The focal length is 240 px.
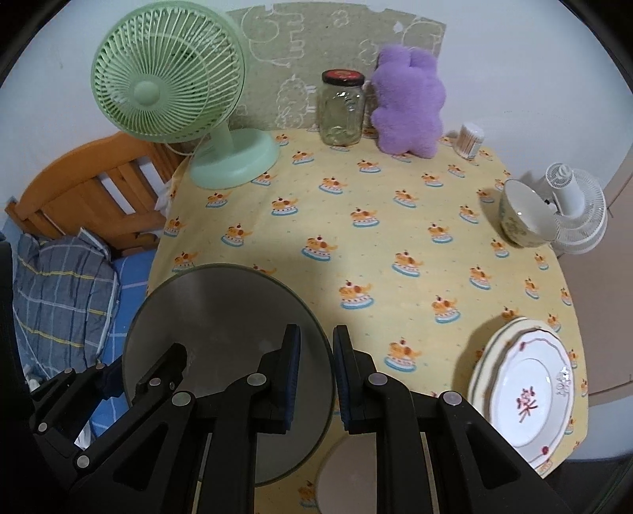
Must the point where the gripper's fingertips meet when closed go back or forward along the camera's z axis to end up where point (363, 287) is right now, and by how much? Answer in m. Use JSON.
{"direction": "forward", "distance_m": 0.154}

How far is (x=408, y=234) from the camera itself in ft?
1.04

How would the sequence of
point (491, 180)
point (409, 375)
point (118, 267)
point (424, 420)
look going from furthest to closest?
point (118, 267) → point (491, 180) → point (409, 375) → point (424, 420)

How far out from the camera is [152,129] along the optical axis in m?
0.22

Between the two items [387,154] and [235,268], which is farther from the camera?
[387,154]

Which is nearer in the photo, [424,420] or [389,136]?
[424,420]

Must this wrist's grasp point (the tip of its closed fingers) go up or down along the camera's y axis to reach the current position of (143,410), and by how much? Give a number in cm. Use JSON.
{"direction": "down", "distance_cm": 2.5}

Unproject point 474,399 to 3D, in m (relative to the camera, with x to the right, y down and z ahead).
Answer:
(0.159, 0.129, 0.179)

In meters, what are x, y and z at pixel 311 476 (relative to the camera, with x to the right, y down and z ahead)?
(-0.004, 0.211, 0.184)

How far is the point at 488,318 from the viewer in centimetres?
25.8

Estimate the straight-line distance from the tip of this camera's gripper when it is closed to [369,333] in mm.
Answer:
145

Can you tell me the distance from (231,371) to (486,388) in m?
0.24

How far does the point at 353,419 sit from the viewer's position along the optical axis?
0.214ft

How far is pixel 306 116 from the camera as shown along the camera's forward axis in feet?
1.43

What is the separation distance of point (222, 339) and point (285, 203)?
0.805ft

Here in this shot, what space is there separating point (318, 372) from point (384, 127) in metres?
0.41

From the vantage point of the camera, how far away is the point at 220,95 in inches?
8.19

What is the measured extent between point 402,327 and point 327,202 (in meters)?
0.20

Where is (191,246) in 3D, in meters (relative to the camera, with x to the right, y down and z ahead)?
(-0.173, -0.034, 0.312)

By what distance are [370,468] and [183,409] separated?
15.6 cm

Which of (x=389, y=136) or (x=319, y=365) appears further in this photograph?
(x=389, y=136)

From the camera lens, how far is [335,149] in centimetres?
41.0

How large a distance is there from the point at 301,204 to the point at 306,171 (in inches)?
3.00

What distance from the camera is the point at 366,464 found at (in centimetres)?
13.8

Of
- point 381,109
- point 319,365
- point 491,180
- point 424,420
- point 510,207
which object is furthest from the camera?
point 491,180

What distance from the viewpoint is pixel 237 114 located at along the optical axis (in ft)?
1.36

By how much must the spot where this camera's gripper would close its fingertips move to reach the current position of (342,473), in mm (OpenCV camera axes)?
(19, 116, 7)
